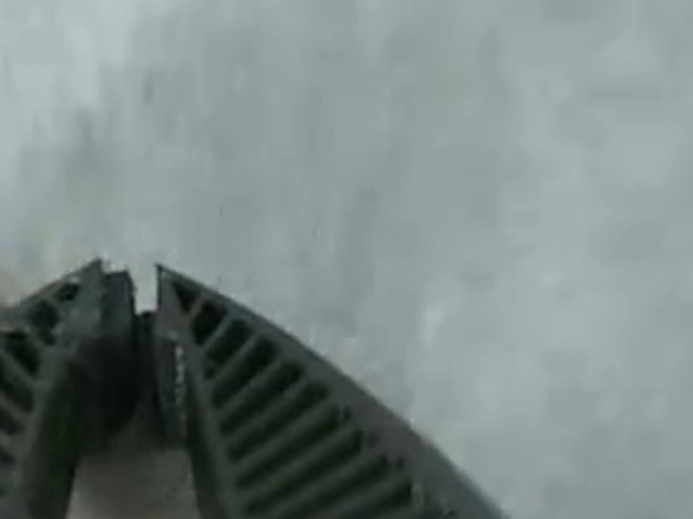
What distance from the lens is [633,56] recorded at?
0.928 feet

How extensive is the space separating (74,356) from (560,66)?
7.51 inches

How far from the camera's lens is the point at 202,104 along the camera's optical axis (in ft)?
0.909

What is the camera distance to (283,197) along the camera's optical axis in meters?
0.278

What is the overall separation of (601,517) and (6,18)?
18.6 centimetres

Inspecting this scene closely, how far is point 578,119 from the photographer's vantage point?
282 mm

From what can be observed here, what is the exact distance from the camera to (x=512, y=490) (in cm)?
28.4

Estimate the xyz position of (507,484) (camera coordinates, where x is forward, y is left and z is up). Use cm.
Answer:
(28.4, -3.7, -5.2)

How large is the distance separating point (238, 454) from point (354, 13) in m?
0.187

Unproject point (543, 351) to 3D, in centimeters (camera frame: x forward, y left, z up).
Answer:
(28.2, -4.6, -2.1)

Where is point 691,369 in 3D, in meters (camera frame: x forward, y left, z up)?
(0.284, -0.079, -0.025)

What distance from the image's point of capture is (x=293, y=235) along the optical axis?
27.8cm

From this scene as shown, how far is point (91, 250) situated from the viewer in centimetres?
27.5

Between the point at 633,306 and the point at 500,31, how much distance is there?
7.2 centimetres

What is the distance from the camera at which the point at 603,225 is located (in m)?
0.283

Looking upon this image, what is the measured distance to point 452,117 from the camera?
0.920 feet

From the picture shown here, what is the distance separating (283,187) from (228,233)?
0.017 m

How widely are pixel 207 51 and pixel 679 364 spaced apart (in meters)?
0.133
